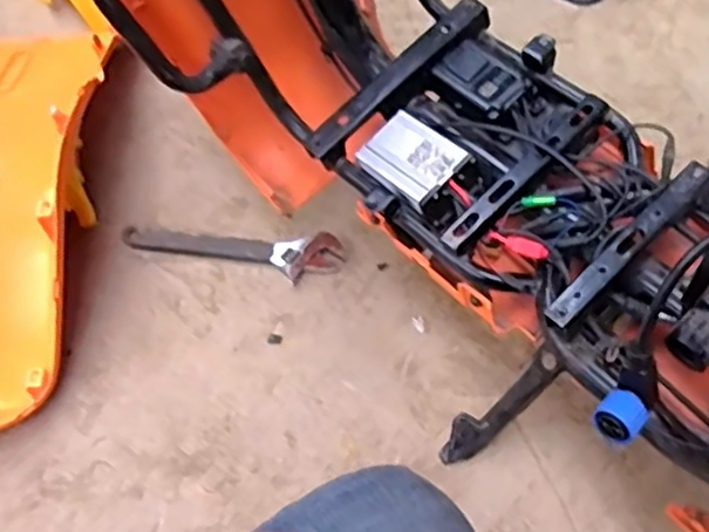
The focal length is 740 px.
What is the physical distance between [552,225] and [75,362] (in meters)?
0.60

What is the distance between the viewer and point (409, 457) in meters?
0.78

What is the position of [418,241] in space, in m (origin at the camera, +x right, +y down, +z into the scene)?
(0.066, -0.021, 0.725)

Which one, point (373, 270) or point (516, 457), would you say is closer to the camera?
point (516, 457)

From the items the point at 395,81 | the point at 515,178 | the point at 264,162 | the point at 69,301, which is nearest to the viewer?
the point at 515,178

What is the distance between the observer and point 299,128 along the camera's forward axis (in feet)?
2.45

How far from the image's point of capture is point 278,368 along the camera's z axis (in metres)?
0.87

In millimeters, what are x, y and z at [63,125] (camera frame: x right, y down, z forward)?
(-328, -156, 919)

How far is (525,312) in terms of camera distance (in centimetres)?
68.1

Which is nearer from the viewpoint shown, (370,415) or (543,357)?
(543,357)

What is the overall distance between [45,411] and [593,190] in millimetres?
662

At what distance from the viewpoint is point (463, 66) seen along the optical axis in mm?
737

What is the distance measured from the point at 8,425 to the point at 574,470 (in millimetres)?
631

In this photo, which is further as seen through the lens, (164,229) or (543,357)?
(164,229)

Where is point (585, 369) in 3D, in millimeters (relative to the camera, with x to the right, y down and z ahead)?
(190, 86, 580)

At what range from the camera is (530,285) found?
2.073ft

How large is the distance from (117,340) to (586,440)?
22.45 inches

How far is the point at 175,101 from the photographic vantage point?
1.10m

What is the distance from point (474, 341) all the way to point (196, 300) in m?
0.35

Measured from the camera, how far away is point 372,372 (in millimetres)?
847

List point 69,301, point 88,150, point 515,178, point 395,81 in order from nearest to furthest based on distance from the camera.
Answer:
point 515,178, point 395,81, point 69,301, point 88,150

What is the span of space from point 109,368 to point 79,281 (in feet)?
0.46

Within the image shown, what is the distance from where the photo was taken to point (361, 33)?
29.82 inches
